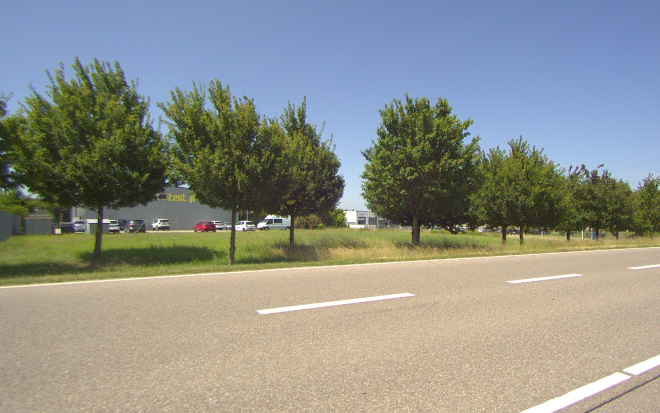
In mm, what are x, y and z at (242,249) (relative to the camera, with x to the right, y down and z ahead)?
(-4912, 2275, 20444)

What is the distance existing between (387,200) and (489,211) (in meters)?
9.82

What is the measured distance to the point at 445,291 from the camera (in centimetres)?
708

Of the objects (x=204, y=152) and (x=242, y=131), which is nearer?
(x=204, y=152)

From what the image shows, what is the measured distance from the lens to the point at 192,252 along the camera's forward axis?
17.7 m

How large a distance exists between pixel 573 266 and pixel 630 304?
497 cm

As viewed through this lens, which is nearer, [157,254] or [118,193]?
[118,193]

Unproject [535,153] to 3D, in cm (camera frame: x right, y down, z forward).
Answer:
(1388, -341, 2475)

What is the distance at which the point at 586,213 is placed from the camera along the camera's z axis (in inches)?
1143

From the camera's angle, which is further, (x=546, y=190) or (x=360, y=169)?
(x=546, y=190)

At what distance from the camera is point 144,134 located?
1627 centimetres

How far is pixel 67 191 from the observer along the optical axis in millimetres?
15808

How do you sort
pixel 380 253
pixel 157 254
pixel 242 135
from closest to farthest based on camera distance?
pixel 380 253
pixel 242 135
pixel 157 254

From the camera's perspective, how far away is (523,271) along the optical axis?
32.2 feet

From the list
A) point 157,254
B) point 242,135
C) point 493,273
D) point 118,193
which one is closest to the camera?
point 493,273

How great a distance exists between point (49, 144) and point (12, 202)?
48870 millimetres

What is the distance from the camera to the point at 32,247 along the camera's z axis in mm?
18043

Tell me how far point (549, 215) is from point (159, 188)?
23526mm

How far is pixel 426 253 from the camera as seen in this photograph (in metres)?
13.2

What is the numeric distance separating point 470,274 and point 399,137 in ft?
33.9

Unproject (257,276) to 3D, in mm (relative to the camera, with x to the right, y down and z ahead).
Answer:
(-1623, 1514, 8238)

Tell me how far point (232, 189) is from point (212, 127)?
2188 mm

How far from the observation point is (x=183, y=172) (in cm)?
1329
